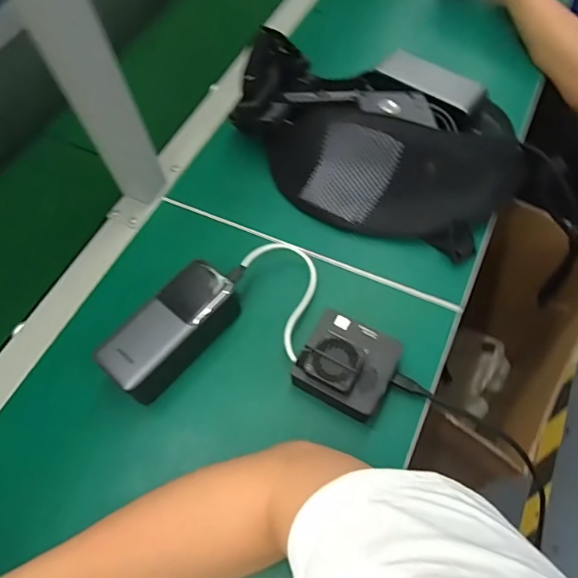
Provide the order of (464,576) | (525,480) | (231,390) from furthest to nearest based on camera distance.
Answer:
1. (525,480)
2. (231,390)
3. (464,576)

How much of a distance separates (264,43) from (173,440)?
42.5cm

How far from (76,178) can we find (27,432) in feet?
1.692

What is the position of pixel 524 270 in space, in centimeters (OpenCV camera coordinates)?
(45.6, -3.6, 89.5)

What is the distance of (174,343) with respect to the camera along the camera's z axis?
0.397 meters

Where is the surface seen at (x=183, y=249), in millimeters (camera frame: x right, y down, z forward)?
(-118, -44, 517)

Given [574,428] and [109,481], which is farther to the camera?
[574,428]

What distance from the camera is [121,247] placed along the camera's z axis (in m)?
0.509

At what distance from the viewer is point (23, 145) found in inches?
28.49

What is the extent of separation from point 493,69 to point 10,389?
689mm

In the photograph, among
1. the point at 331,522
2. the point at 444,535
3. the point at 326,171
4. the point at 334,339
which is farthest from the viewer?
the point at 326,171

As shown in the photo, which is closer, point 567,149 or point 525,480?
point 567,149

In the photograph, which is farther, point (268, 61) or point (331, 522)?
point (268, 61)

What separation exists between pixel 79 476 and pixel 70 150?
556mm

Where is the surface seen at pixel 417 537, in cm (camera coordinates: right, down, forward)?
(5.9, 11.6, 21.5)

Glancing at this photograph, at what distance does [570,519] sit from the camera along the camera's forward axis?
1434mm

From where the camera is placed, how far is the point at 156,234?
1.685 feet

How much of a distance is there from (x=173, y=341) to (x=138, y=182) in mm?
215

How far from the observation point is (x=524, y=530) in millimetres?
1048

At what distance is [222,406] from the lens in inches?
17.02

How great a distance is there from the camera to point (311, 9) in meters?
0.691

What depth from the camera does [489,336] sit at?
100.9 centimetres

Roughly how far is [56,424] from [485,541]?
0.365 m
